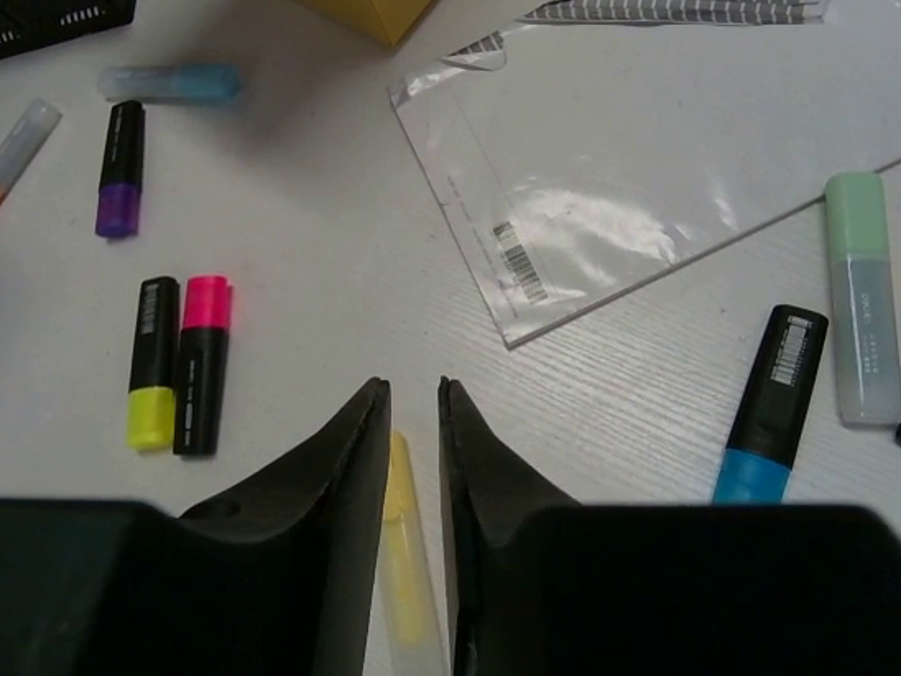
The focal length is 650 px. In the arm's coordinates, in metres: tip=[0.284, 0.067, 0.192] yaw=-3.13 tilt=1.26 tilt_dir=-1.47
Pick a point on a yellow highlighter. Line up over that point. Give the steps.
Yellow highlighter: at (416, 652)
Going straight down, the gripper lands at: (523, 487)
Error right in the image ≈ -0.051 m
Error up in the image ≈ -0.074 m
Image right, in the arm's axes = (cos(yaw), sin(yaw)) = (cos(-3.13), sin(-3.13)) = (-1.000, -0.012)
Image up, in the arm's axes = (-sin(yaw), cos(yaw)) = (0.012, -1.000)
Move = error right × image right + error up × image up = -0.051 × (-1.000, -0.012) + (-0.074) × (0.012, -1.000) = (0.050, 0.075) m
Target = tip + move = (0.284, 0.067) + (0.050, 0.075) = (0.334, 0.142) m
Distance to move = √(0.050² + 0.075²) = 0.090 m
Already lined up (within 0.02 m)? 0.090 ≥ 0.02, so no
